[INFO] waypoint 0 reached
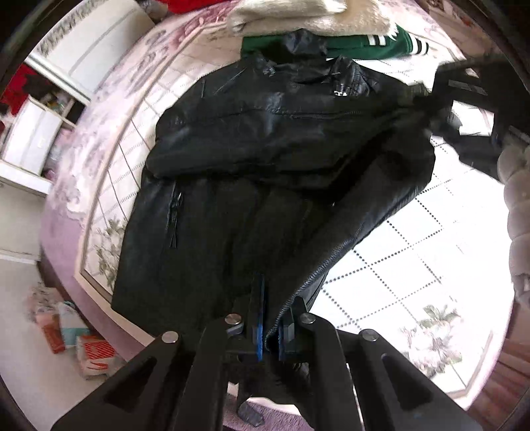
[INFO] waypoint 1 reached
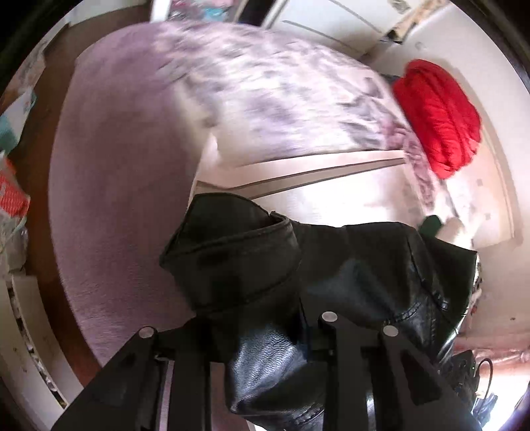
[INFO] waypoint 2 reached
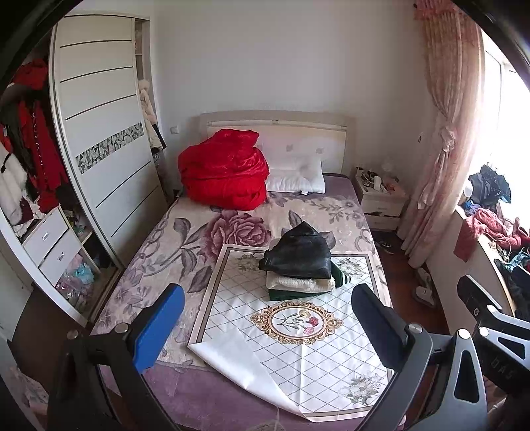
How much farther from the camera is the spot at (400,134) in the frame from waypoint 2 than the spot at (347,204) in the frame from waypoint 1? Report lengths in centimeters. 114 cm
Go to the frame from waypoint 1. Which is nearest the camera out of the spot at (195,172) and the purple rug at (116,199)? the purple rug at (116,199)
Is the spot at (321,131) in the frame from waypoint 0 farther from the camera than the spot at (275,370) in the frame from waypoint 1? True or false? true
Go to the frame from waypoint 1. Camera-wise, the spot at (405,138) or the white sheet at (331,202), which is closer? the white sheet at (331,202)
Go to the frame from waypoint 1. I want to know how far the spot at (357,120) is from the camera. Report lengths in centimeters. 51 cm
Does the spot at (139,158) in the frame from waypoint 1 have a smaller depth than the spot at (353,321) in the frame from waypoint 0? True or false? false
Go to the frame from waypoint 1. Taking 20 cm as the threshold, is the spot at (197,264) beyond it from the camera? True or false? false
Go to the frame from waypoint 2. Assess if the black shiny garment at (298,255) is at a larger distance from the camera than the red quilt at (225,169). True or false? false
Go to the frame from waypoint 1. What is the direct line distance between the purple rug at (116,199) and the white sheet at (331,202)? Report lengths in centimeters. 37 cm
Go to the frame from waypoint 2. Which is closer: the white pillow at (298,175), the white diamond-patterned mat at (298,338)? the white diamond-patterned mat
